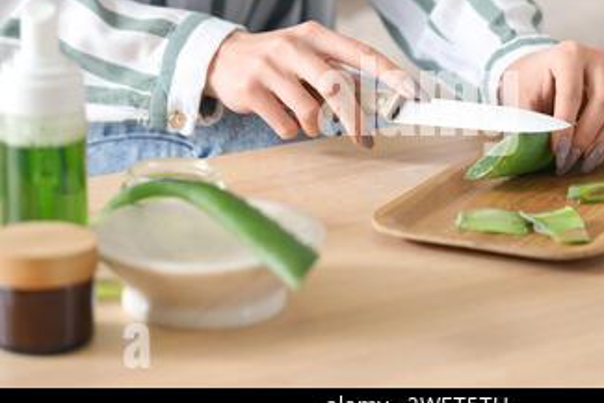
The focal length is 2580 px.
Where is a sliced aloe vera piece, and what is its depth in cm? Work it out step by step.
Location: (493, 221)
Opposite edges: (456, 218), (528, 225)
Span in pixels = √((528 - 456)² + (225 - 218)²) = 72 px
Physical span ≈ 5.8 cm
Depth = focal length · physical span / span in pixels = 2580 · 5.8 / 72 = 207.8 cm
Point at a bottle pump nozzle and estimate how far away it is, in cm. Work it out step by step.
Location: (39, 36)
Opposite edges: (36, 4), (43, 64)
Span in pixels = √((43 - 36)² + (64 - 4)²) = 60 px
Physical span ≈ 4.4 cm
Depth = focal length · physical span / span in pixels = 2580 · 4.4 / 60 = 189.2 cm
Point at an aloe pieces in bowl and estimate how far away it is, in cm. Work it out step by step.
Location: (233, 221)
Opposite edges: (131, 186), (315, 262)
Span in pixels = √((315 - 131)² + (262 - 186)²) = 199 px
Physical span ≈ 14.4 cm
Depth = focal length · physical span / span in pixels = 2580 · 14.4 / 199 = 186.7 cm
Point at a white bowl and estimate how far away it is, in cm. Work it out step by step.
Location: (194, 264)
Opposite edges: (101, 255), (320, 247)
Span in pixels = √((320 - 101)² + (255 - 247)²) = 219 px
Physical span ≈ 16.1 cm
Depth = focal length · physical span / span in pixels = 2580 · 16.1 / 219 = 189.7 cm
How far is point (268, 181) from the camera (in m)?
2.219
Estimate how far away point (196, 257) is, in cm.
190.3
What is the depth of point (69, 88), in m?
1.917
